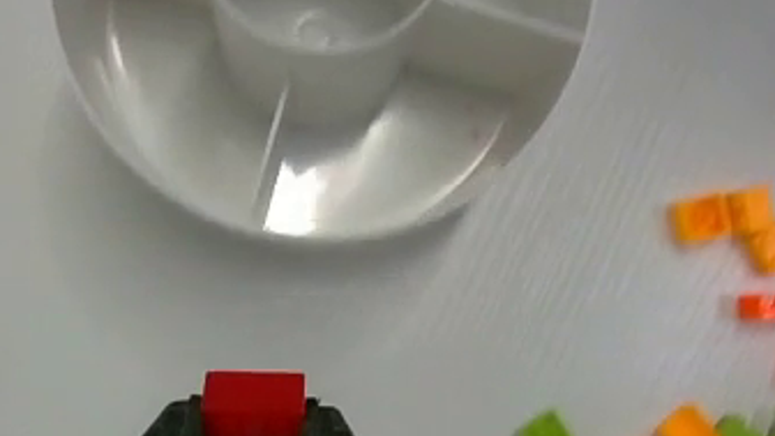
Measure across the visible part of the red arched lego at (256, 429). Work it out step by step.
True span: about 1.5 cm
Edge pixels: (204, 429), (301, 429)
Span in pixels = 301 - 204 = 97 px
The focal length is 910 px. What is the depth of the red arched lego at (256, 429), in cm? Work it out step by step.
Distance from the camera = focal length * true span / span in pixels = 910 * 1.5 / 97 = 14.1 cm
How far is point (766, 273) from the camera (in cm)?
33.0
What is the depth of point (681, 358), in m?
0.335
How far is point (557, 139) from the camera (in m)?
0.333
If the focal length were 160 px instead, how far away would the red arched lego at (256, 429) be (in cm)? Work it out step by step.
Distance from the camera = focal length * true span / span in pixels = 160 * 1.5 / 97 = 2.5 cm
